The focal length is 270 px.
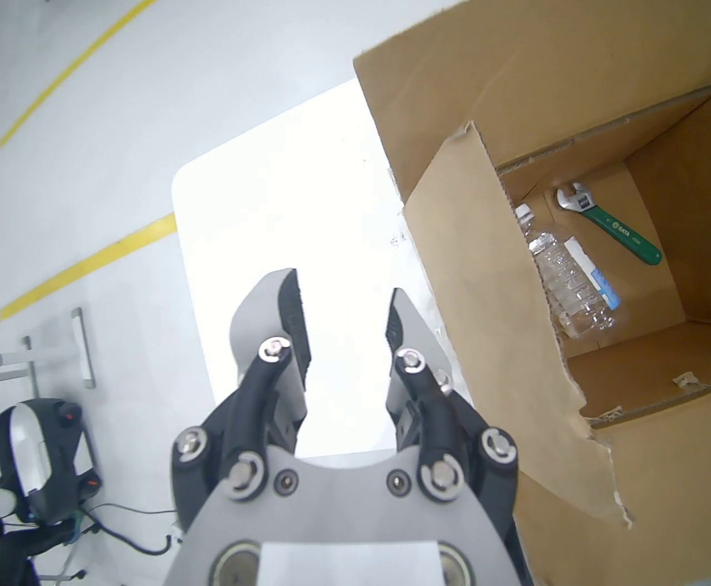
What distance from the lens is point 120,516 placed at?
4.583 feet

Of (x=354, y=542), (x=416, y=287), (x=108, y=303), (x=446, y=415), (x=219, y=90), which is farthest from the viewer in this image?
(x=108, y=303)

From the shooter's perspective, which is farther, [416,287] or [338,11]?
[338,11]

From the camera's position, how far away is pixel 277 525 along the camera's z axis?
51 millimetres

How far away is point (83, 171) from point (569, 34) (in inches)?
89.01

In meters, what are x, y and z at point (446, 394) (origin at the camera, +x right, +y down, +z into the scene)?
(0.033, 0.032, 0.085)

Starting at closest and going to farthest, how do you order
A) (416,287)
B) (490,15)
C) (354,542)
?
(354,542) → (490,15) → (416,287)

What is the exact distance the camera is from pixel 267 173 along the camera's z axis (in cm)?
46.5

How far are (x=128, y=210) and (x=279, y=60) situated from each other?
1.09 metres

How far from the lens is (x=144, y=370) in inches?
52.72

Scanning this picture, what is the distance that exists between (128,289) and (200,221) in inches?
48.99

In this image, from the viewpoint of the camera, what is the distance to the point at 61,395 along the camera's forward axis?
1.54 meters

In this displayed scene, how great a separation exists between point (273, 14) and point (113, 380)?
2.05m

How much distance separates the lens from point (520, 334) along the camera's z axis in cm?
14.6

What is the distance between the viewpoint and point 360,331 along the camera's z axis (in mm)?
427

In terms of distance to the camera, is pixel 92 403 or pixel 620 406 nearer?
pixel 620 406

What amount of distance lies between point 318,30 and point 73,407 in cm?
238.7

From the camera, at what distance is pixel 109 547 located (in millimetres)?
1433

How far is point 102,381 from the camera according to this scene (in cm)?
142.9

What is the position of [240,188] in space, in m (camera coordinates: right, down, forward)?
(-0.193, -0.195, 0.480)

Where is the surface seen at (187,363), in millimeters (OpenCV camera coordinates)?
(-771, 334, 1263)

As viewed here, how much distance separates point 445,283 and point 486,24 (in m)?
0.17

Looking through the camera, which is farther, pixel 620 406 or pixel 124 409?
pixel 124 409
